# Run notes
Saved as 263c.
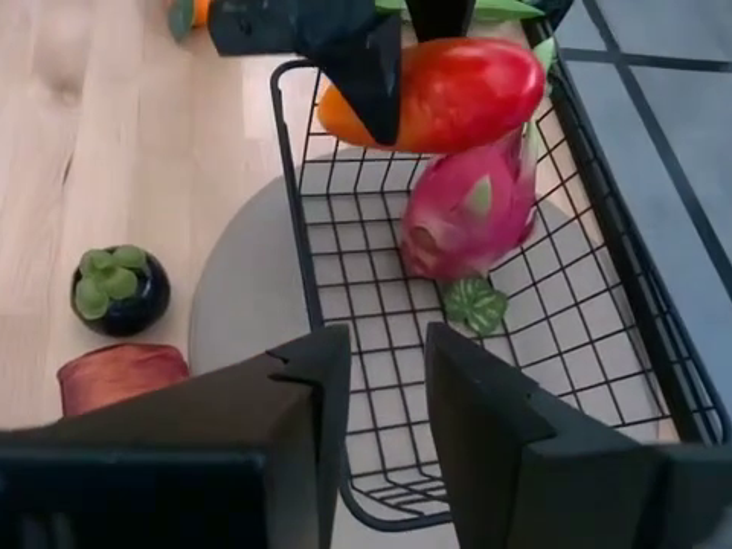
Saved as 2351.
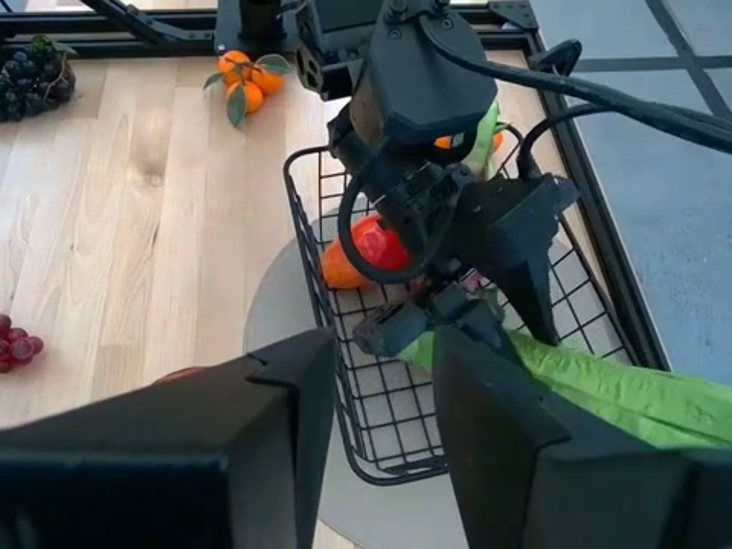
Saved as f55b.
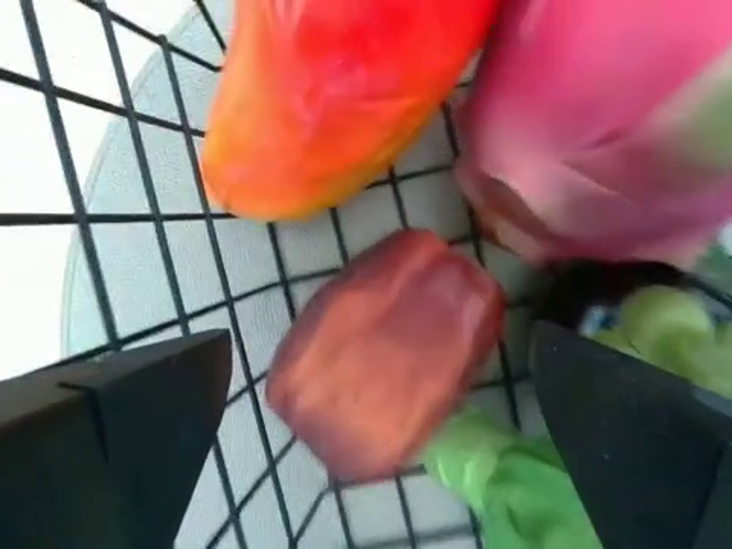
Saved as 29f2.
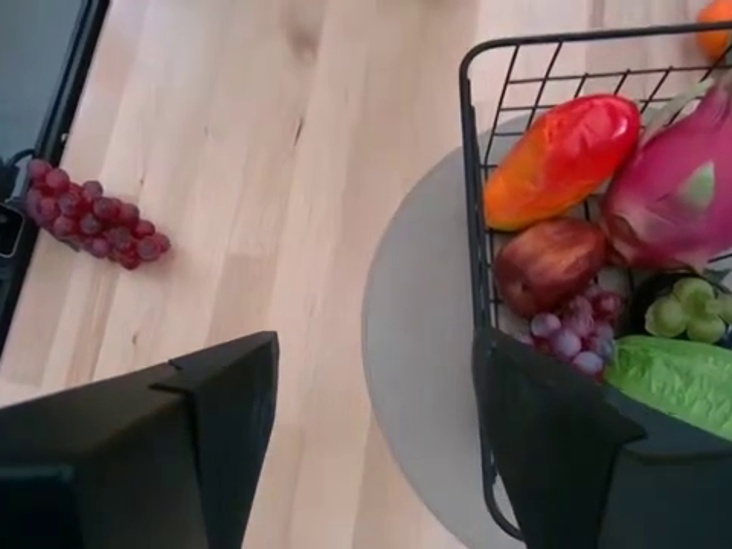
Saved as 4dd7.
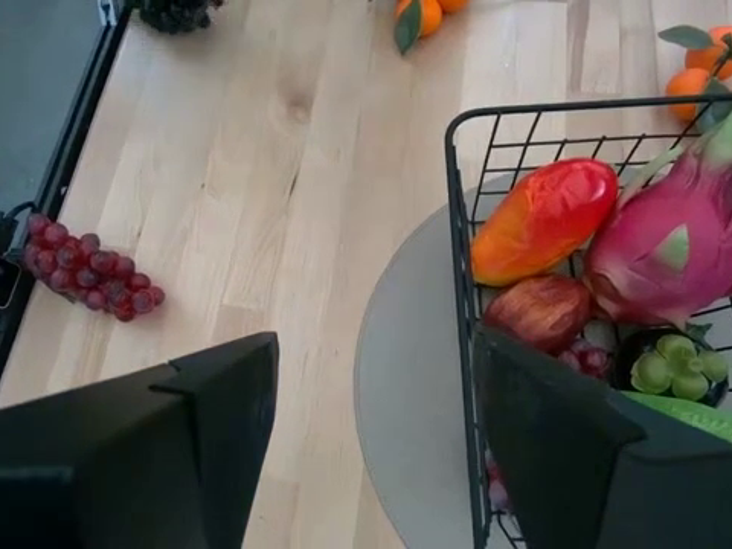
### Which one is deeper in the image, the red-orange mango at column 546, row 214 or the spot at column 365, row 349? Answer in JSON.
{"estimate": "spot at column 365, row 349"}

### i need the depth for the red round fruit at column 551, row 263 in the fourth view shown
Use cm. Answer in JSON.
{"estimate_cm": 32.8}

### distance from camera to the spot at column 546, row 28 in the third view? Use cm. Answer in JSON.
{"estimate_cm": 9.5}

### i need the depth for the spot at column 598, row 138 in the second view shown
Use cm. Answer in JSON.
{"estimate_cm": 183.6}

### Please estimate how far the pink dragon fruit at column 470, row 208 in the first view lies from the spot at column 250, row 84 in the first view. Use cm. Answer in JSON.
{"estimate_cm": 26.5}

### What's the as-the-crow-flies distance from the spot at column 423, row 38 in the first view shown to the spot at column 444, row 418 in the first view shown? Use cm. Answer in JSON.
{"estimate_cm": 26.5}

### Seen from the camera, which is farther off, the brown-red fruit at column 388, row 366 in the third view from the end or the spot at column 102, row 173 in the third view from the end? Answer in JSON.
{"estimate": "spot at column 102, row 173 in the third view from the end"}

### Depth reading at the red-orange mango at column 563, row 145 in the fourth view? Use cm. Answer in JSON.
{"estimate_cm": 32.5}

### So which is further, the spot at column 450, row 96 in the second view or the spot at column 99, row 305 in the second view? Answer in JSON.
{"estimate": "spot at column 99, row 305 in the second view"}

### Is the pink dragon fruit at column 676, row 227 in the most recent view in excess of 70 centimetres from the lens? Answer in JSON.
{"estimate": false}

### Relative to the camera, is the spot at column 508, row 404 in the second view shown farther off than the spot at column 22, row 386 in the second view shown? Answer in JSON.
{"estimate": false}

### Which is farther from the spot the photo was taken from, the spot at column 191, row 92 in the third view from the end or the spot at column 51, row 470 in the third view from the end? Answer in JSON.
{"estimate": "spot at column 191, row 92 in the third view from the end"}

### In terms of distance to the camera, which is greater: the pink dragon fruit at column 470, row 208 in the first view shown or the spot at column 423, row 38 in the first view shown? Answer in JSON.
{"estimate": "pink dragon fruit at column 470, row 208 in the first view shown"}

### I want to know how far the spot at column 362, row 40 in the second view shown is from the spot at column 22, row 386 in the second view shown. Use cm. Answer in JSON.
{"estimate_cm": 43.0}

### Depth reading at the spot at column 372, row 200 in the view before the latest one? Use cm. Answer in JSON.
{"estimate_cm": 42.5}

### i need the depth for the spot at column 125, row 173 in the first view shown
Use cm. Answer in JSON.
{"estimate_cm": 39.7}

